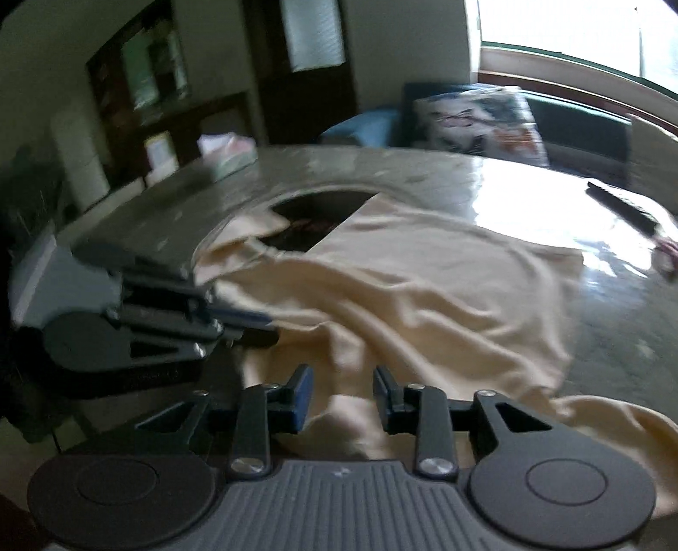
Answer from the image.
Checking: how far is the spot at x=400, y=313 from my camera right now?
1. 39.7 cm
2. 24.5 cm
2
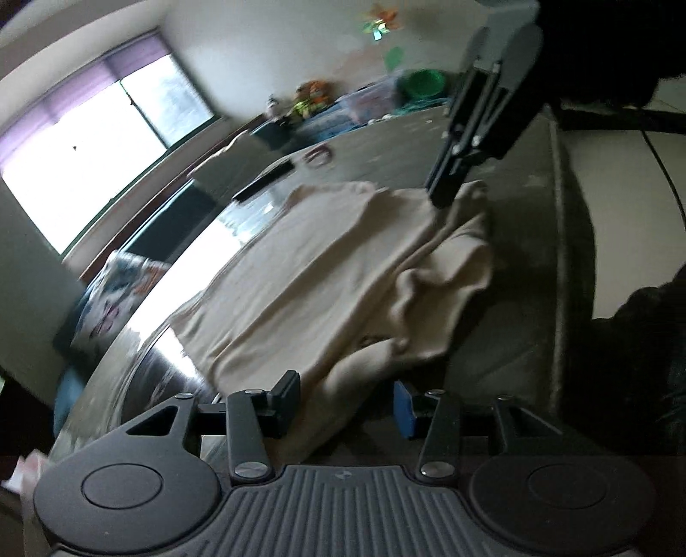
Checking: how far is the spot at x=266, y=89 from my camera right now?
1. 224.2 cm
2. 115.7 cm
1
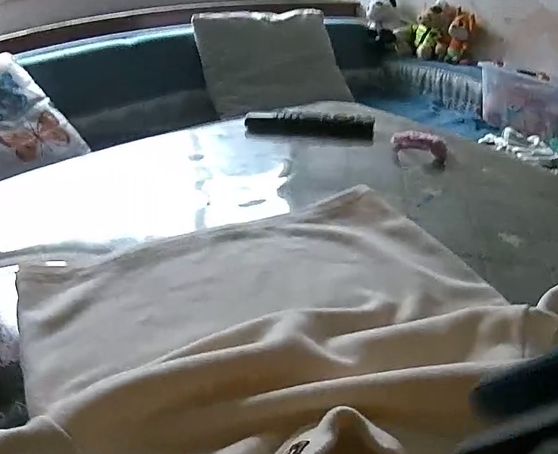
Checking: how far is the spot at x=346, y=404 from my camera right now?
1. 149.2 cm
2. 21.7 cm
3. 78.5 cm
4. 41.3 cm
2
